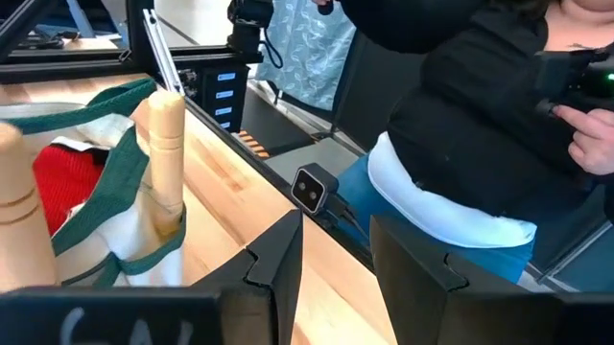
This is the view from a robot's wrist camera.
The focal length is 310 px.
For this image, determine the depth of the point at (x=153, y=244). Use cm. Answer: 18.9
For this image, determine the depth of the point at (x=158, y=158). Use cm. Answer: 17.1
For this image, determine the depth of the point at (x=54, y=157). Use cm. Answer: 19.5
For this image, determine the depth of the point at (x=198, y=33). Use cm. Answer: 317.9
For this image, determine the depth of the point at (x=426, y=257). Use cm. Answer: 7.1
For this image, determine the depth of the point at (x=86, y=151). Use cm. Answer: 20.5
